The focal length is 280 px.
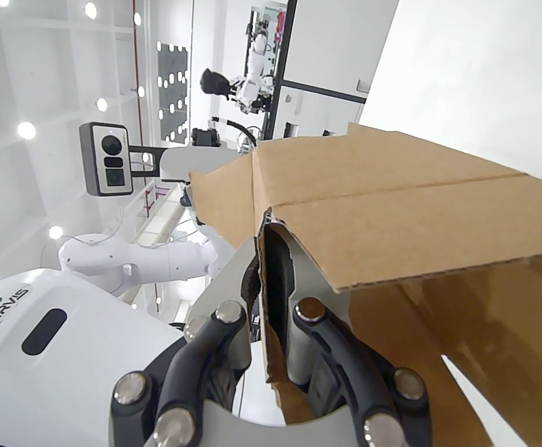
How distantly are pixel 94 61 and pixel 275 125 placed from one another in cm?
691.0

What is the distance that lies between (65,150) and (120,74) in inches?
99.74

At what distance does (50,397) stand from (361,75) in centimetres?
101.8

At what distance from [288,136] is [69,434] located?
916mm

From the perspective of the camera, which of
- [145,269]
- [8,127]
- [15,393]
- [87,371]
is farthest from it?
[8,127]

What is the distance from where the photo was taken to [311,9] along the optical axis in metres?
0.788

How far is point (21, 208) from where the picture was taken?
4.630 meters

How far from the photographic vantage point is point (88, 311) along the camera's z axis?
0.386 metres

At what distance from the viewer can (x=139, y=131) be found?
25.142 feet

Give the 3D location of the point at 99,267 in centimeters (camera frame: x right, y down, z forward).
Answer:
(-33.5, 8.5, 54.6)

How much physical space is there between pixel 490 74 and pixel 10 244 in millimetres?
6145

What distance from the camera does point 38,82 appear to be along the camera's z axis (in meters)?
4.606

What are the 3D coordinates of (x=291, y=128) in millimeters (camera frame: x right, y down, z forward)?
(66, -325, 961)

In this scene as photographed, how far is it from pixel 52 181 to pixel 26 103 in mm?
1402

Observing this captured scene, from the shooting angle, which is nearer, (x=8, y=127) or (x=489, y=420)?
(x=489, y=420)

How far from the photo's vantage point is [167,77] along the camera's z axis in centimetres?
751.0

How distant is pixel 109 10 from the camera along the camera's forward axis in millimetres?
5993

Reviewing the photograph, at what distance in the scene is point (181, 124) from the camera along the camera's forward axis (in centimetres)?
780.9

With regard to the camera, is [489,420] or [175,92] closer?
[489,420]

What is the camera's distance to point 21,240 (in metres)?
4.704

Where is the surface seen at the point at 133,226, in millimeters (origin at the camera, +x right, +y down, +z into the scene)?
(-3397, 66, 6965)

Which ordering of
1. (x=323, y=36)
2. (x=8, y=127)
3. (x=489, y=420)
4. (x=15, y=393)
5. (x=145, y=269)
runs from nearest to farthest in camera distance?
(x=489, y=420) → (x=15, y=393) → (x=145, y=269) → (x=323, y=36) → (x=8, y=127)
